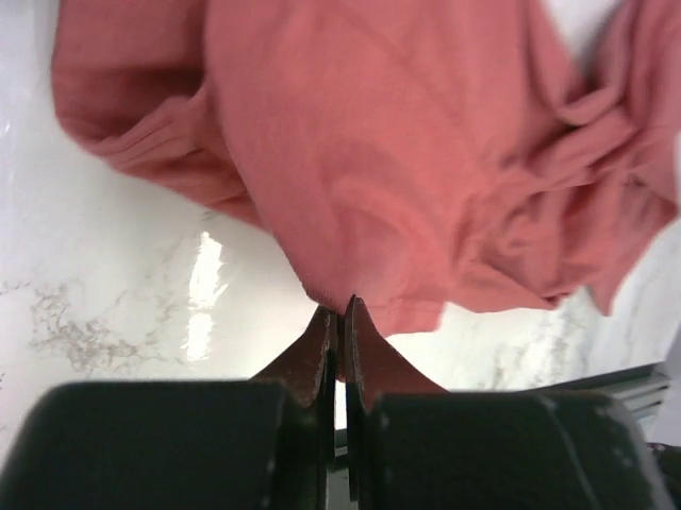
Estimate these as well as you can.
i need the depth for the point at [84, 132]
150 millimetres.

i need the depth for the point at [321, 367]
86 millimetres.

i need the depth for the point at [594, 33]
308 millimetres.

